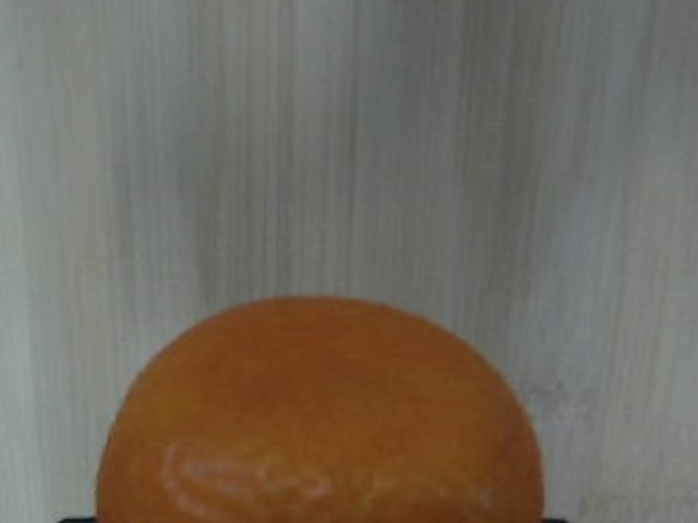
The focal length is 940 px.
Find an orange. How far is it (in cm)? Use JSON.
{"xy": [321, 503], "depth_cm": 13.0}
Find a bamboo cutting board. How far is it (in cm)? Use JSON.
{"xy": [524, 84], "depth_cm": 20.1}
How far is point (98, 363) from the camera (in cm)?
22.3
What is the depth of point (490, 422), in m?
0.142
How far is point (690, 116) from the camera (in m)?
0.203
